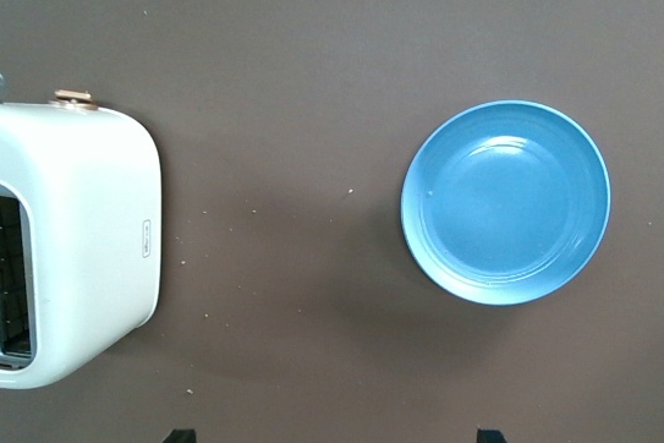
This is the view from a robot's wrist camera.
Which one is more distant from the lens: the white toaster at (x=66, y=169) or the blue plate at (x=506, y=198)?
The blue plate
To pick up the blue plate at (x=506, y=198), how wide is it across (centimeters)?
19.7 cm
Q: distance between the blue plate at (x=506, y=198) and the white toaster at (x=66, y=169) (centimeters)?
38.2 cm
